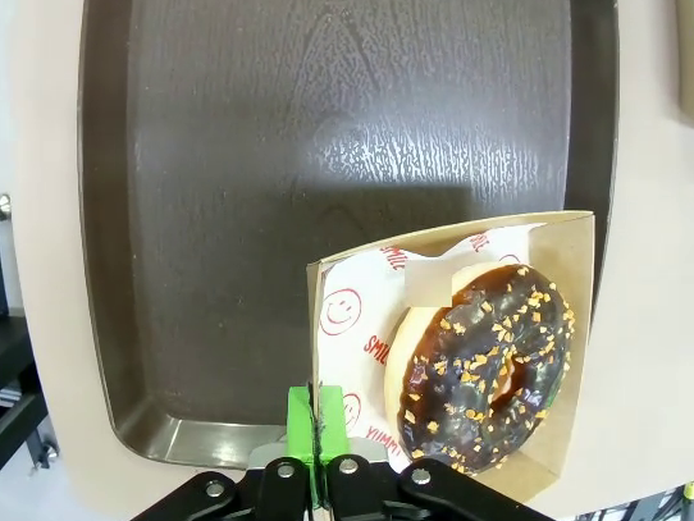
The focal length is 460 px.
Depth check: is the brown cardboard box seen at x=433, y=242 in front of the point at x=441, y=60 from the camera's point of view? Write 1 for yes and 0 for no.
1
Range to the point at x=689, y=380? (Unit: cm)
30.6 centimetres.
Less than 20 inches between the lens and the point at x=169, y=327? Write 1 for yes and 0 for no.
1
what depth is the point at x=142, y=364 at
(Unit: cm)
26.1 centimetres.
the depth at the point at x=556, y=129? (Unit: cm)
24.2 centimetres.
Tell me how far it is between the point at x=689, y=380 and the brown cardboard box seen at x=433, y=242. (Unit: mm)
312 millimetres.
